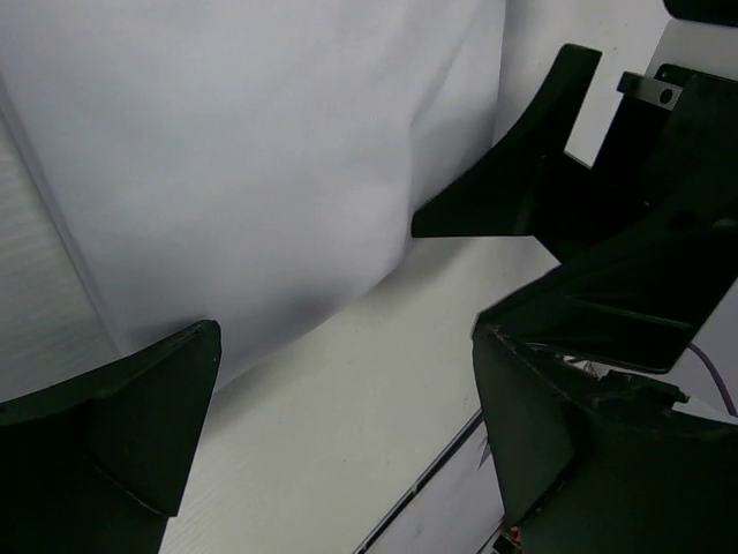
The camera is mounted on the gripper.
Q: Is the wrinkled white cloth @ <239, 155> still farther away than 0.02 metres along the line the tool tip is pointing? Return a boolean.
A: true
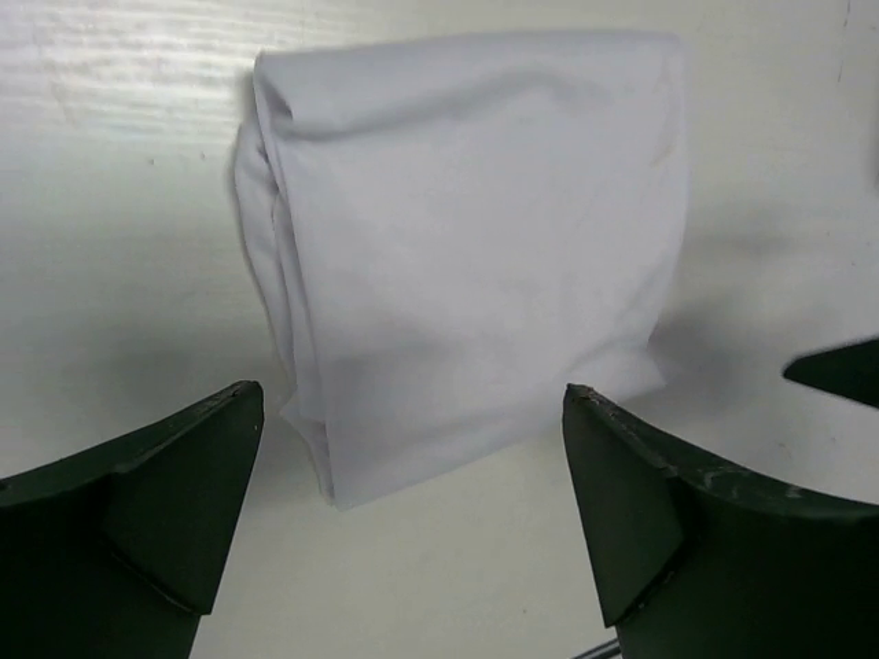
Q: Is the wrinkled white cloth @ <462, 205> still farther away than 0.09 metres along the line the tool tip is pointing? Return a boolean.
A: true
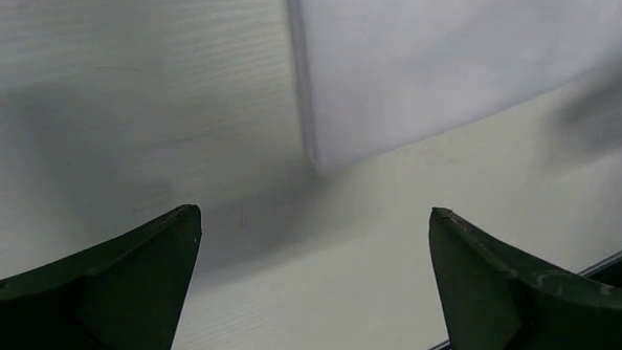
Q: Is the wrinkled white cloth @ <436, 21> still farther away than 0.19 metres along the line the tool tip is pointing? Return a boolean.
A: false
